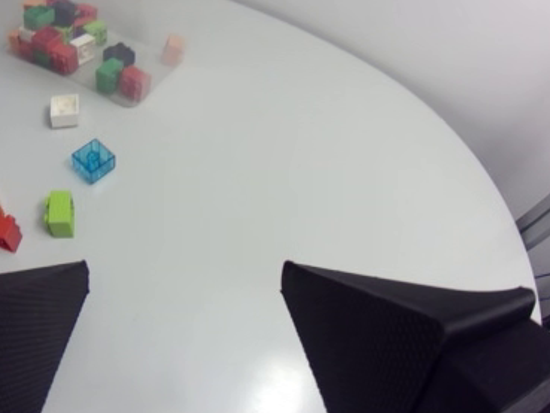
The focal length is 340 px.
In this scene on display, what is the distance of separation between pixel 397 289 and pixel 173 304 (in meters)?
0.235

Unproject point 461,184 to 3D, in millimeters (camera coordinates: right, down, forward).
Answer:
(342, -33, 548)

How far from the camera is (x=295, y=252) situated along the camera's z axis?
0.348 metres

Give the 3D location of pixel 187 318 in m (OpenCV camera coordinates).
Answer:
(-0.071, 0.096, 0.272)

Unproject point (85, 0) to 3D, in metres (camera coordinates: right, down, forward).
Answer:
(-0.169, -0.197, 0.241)

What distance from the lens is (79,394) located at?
0.666 feet

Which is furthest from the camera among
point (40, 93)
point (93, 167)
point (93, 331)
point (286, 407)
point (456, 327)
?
point (40, 93)

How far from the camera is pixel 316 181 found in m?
0.410

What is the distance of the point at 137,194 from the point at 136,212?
20mm

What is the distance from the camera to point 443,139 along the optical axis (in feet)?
1.975

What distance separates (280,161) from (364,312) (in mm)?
334

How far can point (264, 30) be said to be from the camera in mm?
569

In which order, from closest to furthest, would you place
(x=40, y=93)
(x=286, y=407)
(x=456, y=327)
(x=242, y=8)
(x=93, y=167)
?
(x=456, y=327), (x=286, y=407), (x=93, y=167), (x=40, y=93), (x=242, y=8)

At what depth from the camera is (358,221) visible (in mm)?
403

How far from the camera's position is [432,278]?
40.6 centimetres

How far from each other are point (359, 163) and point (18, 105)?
1.472 feet

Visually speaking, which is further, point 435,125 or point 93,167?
point 435,125

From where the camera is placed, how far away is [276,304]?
0.310 m

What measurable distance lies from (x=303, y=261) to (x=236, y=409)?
0.159m

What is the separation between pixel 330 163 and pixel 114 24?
11.94 inches

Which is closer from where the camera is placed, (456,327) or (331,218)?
(456,327)

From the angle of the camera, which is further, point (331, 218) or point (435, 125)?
point (435, 125)

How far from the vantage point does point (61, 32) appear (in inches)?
11.19
